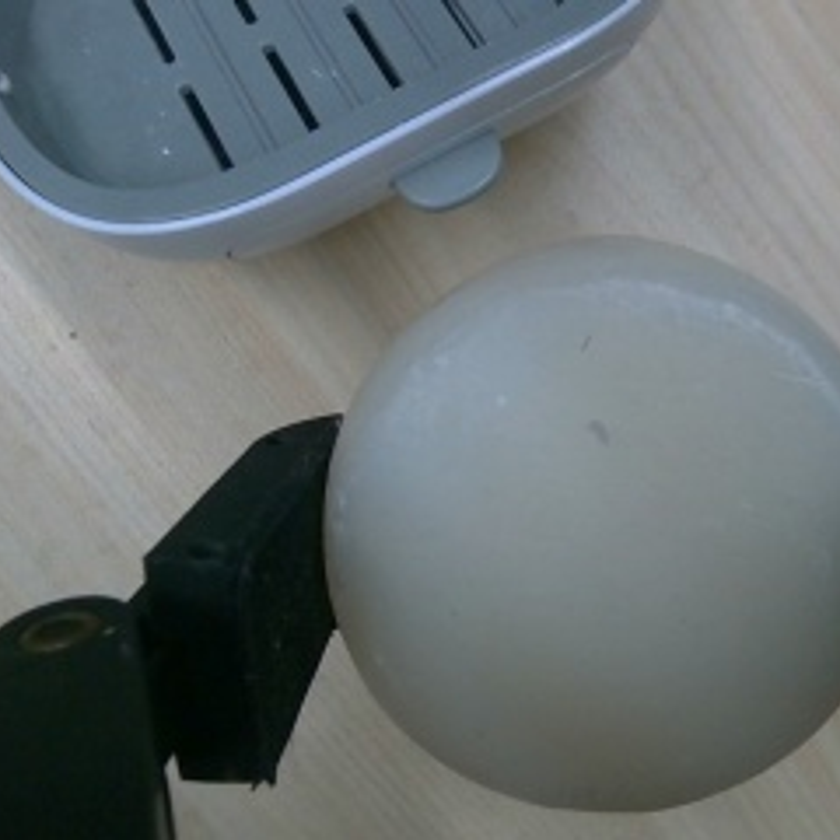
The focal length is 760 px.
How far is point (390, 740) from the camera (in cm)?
17.9
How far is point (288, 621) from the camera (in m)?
0.075
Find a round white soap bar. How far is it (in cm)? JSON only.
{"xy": [617, 495], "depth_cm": 7.6}
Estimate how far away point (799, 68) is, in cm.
19.0
